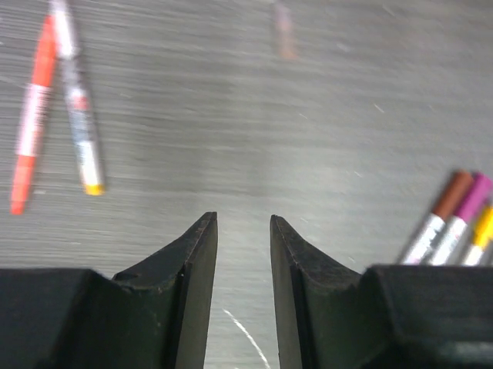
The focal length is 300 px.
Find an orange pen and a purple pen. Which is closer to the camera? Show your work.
Orange pen: at (38, 90), depth ≈ 19.8 cm
Purple pen: at (476, 196), depth ≈ 24.6 cm
Comparison: 19.8 < 24.6
Closer: orange pen
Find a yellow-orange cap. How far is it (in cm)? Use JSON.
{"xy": [478, 240], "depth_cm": 25.6}
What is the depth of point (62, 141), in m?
0.212
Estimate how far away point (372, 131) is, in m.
0.235
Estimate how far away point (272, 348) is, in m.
0.264
